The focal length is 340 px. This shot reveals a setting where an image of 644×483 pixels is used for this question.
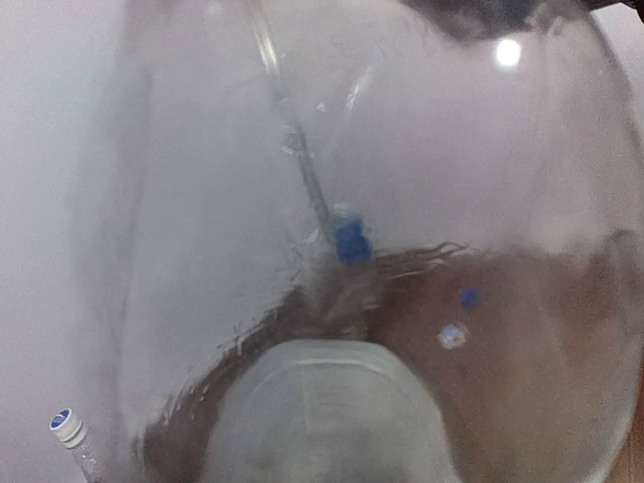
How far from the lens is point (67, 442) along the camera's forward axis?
0.201 metres

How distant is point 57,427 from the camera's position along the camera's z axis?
0.198 m

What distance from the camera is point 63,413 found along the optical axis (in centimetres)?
21.5
